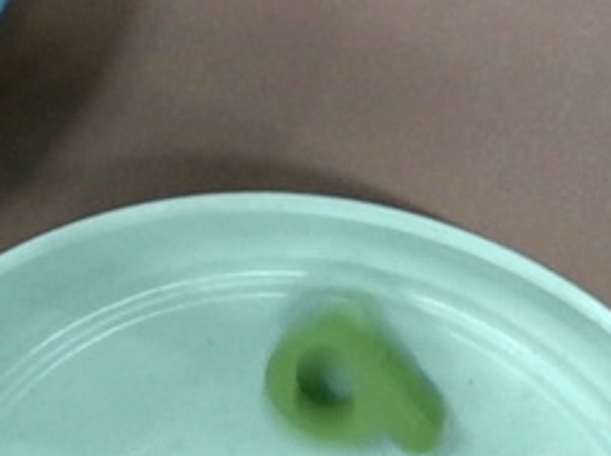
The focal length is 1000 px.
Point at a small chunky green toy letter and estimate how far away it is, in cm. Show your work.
Position in the image: (336, 380)
Endpoints: (292, 328), (399, 446)
Size in the image = sqrt((399 - 292)**2 + (446 - 328)**2) = 159 px
True size ~ 2.9 cm
Distance = focal length * true size / size in the image = 1000 * 2.9 / 159 = 18.2 cm
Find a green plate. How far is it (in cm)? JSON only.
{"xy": [114, 341], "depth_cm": 18.7}
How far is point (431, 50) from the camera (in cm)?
19.4
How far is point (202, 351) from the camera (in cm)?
18.9
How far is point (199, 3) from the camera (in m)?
0.197
